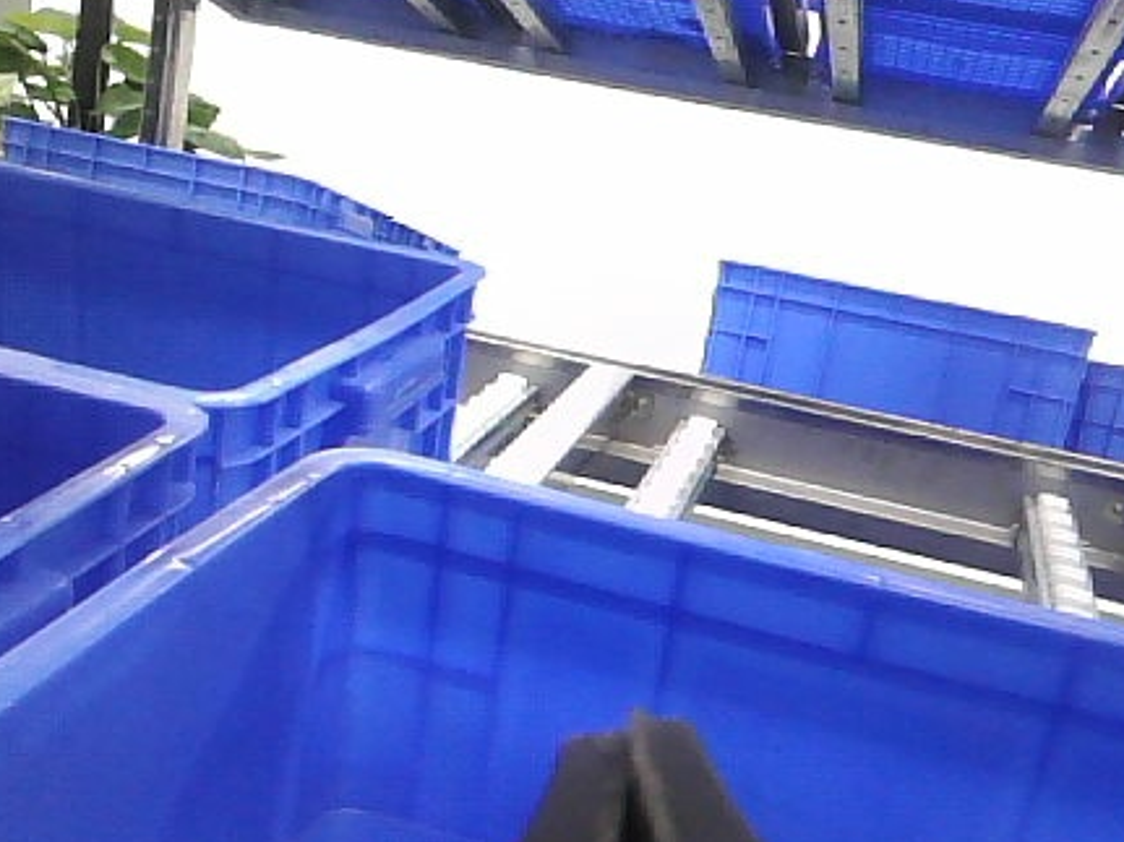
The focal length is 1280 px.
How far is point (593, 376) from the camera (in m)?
1.128
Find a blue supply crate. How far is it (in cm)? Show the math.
Location: (807, 334)
Opposite edges: (714, 317), (1077, 389)
Apparent size = sqrt((1077 - 714)**2 + (389 - 317)**2) = 370 px
Actual size ~ 42.2 cm
Distance from the camera = focal length * actual size / apparent size = 1280 * 42.2 / 370 = 146.0 cm
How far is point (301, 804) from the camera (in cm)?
51.2
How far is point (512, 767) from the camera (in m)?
0.512
